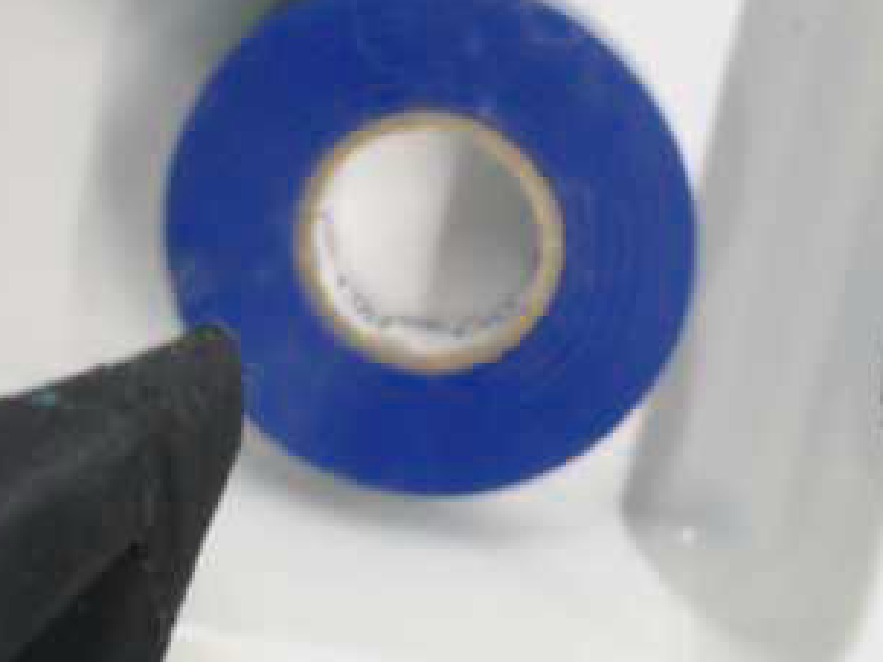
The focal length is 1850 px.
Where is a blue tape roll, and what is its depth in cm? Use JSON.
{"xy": [370, 53], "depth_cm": 25.3}
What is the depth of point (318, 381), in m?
0.263
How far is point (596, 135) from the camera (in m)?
0.254
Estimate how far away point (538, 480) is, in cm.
28.4
